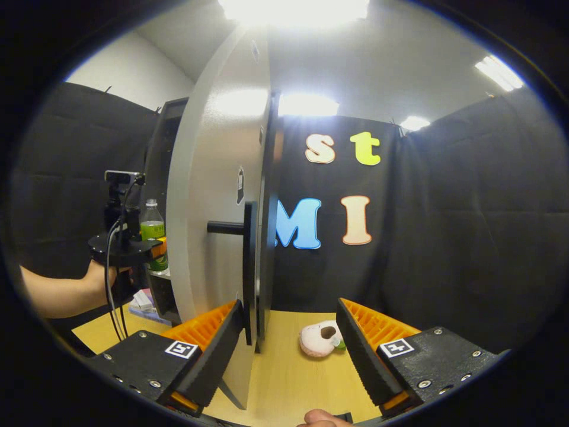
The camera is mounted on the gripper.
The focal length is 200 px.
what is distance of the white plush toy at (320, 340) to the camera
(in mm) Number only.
485
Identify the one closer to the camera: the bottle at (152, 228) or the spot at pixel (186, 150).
spot at pixel (186, 150)
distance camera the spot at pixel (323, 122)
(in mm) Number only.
1062
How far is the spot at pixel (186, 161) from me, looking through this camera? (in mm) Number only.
102
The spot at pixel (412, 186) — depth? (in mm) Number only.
876
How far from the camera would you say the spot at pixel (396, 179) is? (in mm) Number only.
966
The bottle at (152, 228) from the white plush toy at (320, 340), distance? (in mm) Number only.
606
